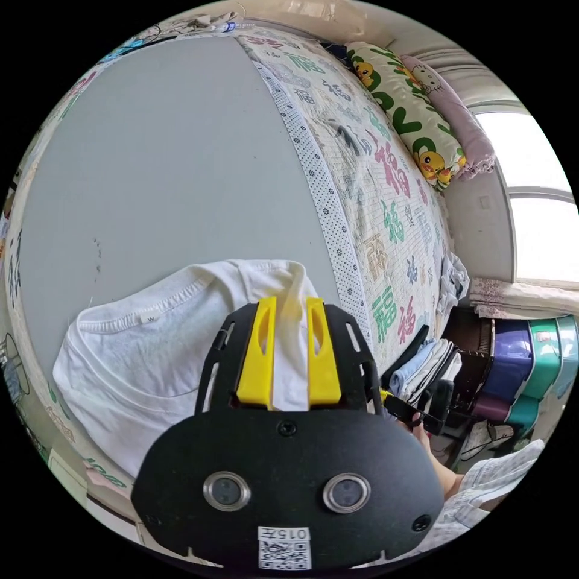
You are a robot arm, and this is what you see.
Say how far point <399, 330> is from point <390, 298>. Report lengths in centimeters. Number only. 13.9
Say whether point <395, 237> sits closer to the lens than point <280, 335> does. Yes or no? no
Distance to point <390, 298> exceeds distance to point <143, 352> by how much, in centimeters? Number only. 29.5
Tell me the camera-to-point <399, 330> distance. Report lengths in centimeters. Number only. 50.5
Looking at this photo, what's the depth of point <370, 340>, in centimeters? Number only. 40.2
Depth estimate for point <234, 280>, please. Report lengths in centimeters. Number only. 21.0
